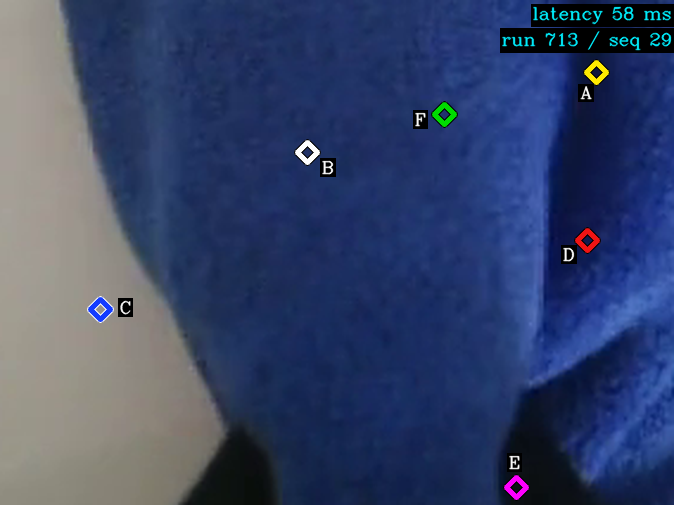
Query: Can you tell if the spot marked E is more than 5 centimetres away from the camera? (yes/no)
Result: yes
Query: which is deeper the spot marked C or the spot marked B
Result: the spot marked C
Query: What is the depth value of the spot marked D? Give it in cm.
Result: 10.1 centimetres
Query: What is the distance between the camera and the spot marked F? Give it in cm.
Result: 9.1 centimetres
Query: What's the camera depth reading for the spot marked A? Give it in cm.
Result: 9.6 centimetres
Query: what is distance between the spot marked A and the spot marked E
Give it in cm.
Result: 3.4 centimetres
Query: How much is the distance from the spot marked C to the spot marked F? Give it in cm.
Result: 6.1 centimetres
